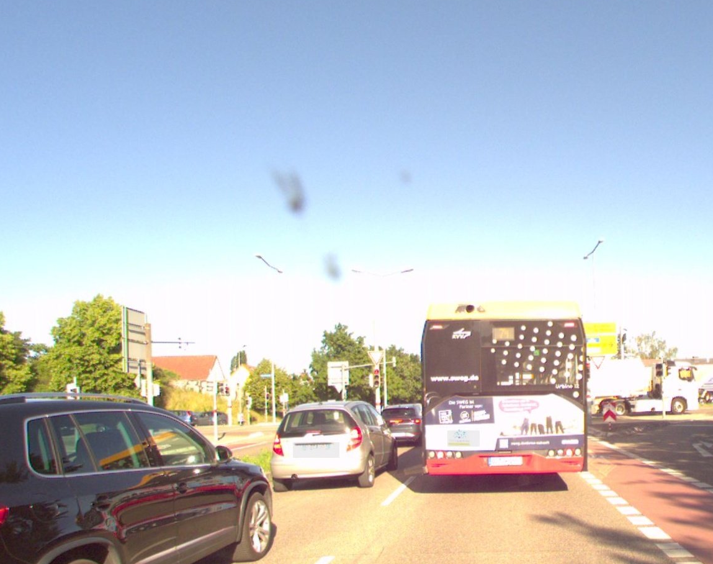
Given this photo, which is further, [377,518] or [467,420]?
[467,420]

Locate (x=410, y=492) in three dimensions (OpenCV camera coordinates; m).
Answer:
(0.88, 3.34, 9.43)

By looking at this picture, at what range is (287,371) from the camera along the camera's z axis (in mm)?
73803

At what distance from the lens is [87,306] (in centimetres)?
6467

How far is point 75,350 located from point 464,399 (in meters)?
57.6

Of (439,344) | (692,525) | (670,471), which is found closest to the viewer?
(692,525)

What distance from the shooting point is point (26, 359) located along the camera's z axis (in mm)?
77813

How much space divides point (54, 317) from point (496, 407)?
60869mm

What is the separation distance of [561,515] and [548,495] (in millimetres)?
1508

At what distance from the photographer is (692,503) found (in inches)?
282

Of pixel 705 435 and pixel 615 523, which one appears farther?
pixel 705 435

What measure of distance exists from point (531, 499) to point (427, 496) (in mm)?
1649

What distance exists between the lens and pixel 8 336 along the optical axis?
6518cm

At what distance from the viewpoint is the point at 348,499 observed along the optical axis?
943cm

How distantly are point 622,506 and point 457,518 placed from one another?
2.35m

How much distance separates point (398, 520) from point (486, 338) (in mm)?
3073

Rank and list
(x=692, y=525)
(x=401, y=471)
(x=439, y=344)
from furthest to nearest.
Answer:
1. (x=401, y=471)
2. (x=439, y=344)
3. (x=692, y=525)

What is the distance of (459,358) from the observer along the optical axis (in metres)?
8.96

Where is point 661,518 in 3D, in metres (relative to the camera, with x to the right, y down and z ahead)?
(3.67, 2.77, 6.38)

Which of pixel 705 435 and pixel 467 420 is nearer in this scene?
pixel 467 420

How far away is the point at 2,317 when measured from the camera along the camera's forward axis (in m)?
69.3

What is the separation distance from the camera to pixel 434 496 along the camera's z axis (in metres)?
8.90

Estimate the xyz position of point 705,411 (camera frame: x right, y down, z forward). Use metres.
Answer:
(21.91, 7.64, 33.62)
